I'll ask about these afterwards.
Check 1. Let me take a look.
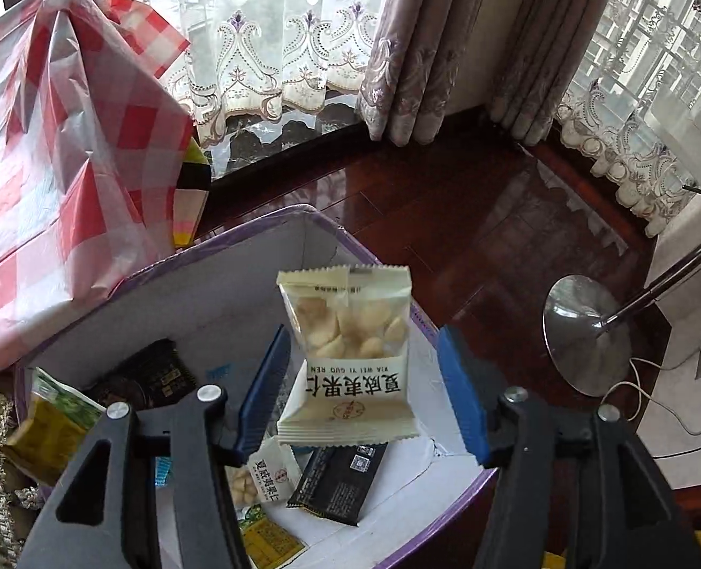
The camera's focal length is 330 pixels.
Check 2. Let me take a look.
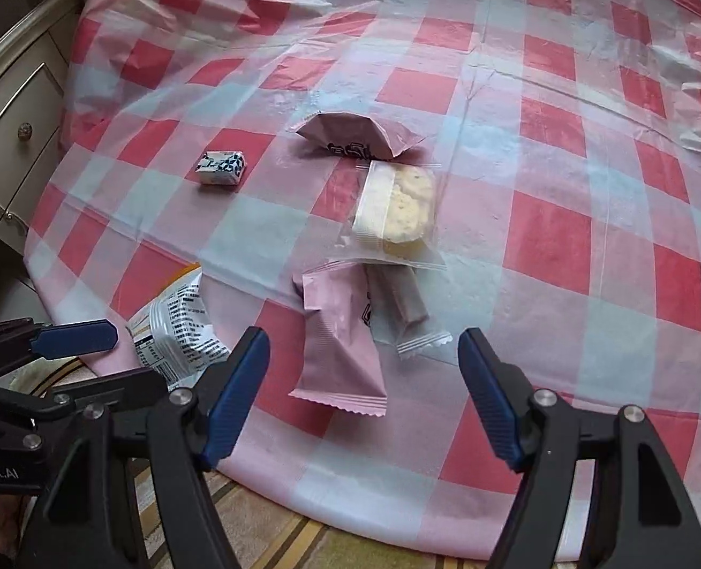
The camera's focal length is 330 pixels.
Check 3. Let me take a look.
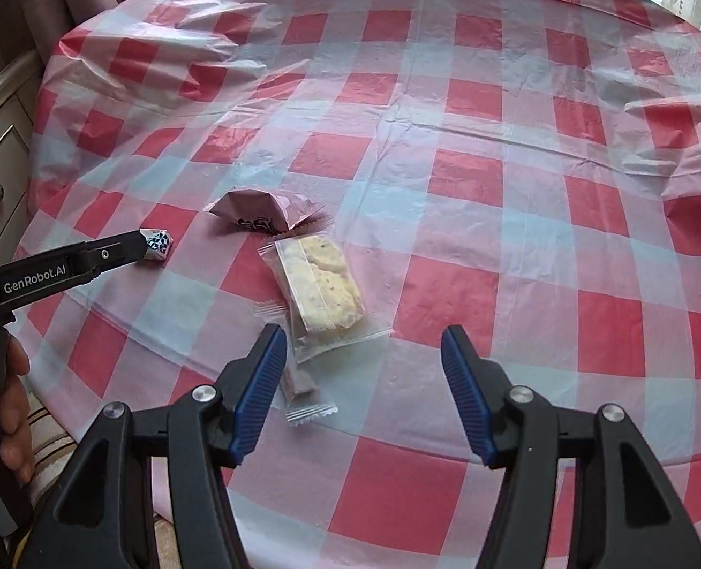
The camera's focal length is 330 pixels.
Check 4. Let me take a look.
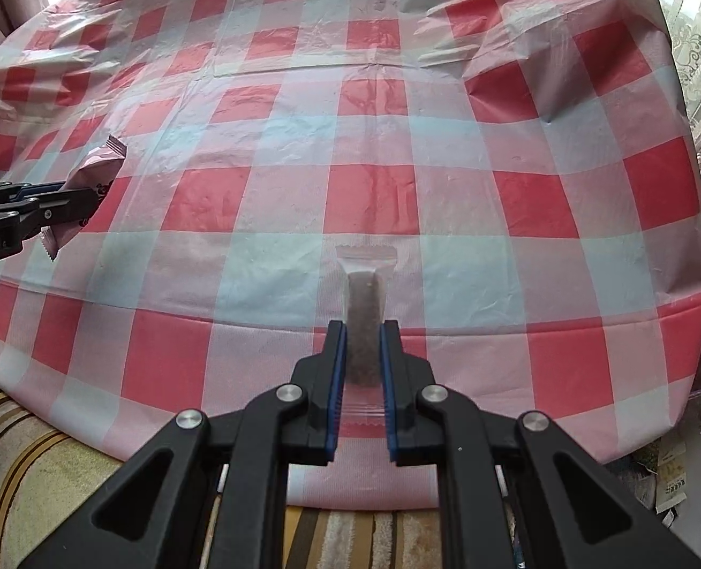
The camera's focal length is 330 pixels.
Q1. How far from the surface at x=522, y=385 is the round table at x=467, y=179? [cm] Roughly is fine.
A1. roughly 13cm

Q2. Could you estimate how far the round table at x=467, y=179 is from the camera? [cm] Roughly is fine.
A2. roughly 20cm

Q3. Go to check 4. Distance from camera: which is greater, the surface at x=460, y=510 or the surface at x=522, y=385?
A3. the surface at x=522, y=385

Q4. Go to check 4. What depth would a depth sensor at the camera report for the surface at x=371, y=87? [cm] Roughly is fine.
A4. roughly 24cm

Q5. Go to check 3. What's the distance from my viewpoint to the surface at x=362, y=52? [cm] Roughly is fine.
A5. roughly 31cm

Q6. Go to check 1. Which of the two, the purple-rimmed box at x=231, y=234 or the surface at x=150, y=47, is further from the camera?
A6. the surface at x=150, y=47

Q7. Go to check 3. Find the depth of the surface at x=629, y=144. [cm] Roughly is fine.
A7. roughly 21cm

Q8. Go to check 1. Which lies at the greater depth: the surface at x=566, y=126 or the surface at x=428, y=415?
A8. the surface at x=566, y=126

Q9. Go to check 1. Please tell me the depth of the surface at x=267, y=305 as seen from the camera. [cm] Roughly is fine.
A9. roughly 33cm

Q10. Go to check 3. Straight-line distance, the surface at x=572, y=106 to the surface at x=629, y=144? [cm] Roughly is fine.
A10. roughly 7cm

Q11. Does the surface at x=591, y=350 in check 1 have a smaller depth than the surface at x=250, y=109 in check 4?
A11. no

